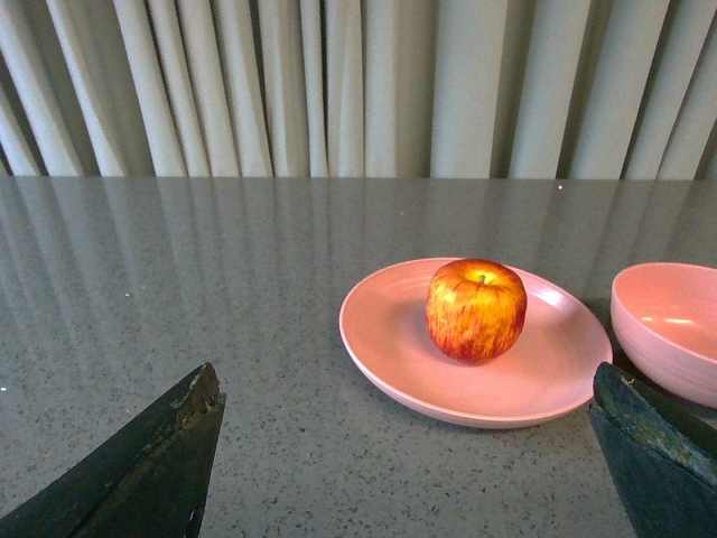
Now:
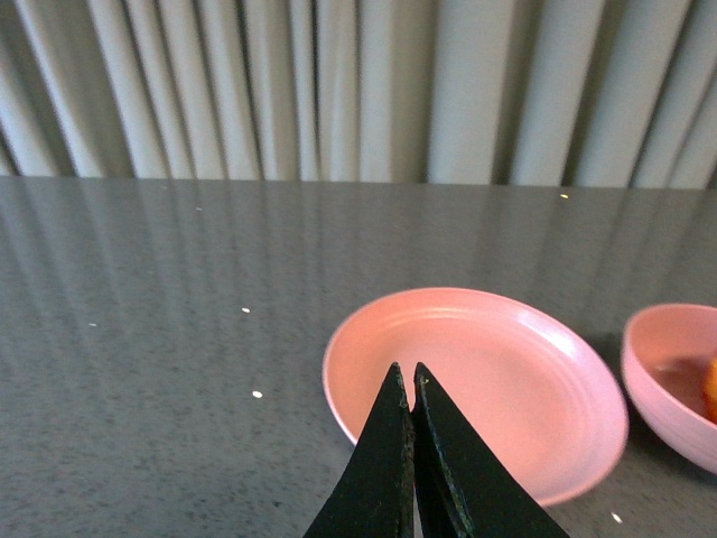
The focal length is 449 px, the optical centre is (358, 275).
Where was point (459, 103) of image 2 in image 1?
[459, 101]
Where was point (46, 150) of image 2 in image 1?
[72, 151]
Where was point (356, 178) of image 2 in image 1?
[363, 174]
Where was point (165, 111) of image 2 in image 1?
[184, 111]
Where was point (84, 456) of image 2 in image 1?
[128, 395]
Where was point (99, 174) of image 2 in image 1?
[120, 173]
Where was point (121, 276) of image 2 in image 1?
[148, 256]
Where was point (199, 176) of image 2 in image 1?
[215, 174]
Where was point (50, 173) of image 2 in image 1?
[75, 173]
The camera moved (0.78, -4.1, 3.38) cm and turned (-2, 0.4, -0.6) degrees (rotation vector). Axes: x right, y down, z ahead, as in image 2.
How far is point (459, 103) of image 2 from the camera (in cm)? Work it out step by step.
Same point in image 1: (459, 101)
Lens distortion: small
Corrected for the turn = (459, 101) rotated by (2, -0.4, 0.6) degrees = (459, 84)
Shift in y = 84 - 103 = -19 px
Pixels from centre = 84 - 275 = -191 px
Depth = (focal length * move down - pixels from centre * move ahead) / shift = (449 * (-4.1) - (-191) * 3.38) / (-19) = (-1840.9 - (-645.58)) / (-19) = -1195.32 / (-19) = 62.9 cm
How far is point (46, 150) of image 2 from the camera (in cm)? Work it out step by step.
Same point in image 1: (72, 151)
Lens distortion: small
Corrected for the turn = (72, 151) rotated by (2, -0.4, 0.6) degrees = (66, 130)
Shift in x = 66 - 46 = 20 px
Pixels from centre = 66 - 358 = -292 px
Depth = (focal length * move right - pixels from centre * move ahead) / shift = (449 * 0.78 - (-292) * 3.38) / 20 = (350.22 - (-986.96)) / 20 = 1337.18 / 20 = 66.9 cm
